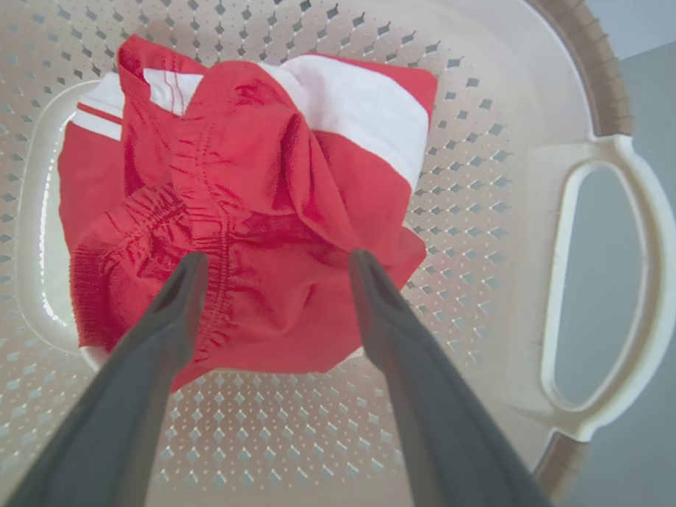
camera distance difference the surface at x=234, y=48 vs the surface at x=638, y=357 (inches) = 1.8
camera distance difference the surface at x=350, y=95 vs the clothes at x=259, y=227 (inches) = 1.0
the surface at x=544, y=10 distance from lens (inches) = 5.9
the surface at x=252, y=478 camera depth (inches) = 6.9
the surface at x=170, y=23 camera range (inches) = 6.9
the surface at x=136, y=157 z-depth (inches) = 6.6
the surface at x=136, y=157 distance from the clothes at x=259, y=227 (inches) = 3.1
